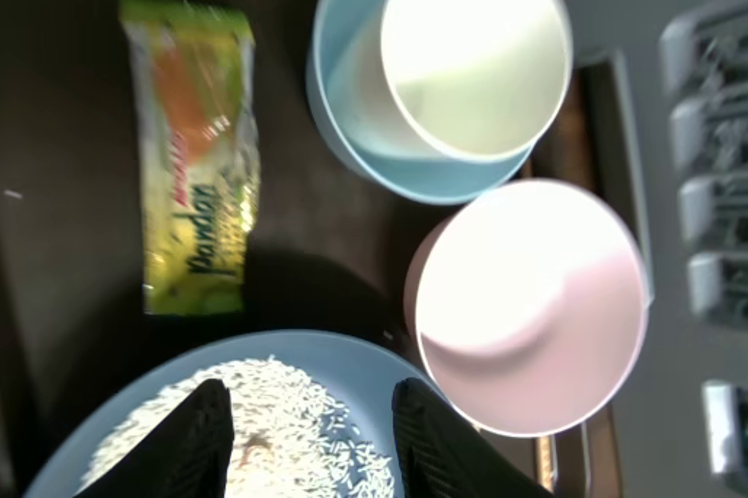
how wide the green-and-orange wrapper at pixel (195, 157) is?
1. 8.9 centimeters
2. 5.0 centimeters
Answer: 2
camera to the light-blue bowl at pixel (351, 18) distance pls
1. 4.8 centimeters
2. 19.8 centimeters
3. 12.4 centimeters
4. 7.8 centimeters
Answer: 2
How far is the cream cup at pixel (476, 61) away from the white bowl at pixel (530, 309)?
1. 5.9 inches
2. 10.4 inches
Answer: 1
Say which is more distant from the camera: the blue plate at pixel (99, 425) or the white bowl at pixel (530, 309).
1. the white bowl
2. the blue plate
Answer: 1
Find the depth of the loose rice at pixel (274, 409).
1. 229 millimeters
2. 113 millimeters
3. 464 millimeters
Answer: 1
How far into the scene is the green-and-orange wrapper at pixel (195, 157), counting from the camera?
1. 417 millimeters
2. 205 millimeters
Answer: 2
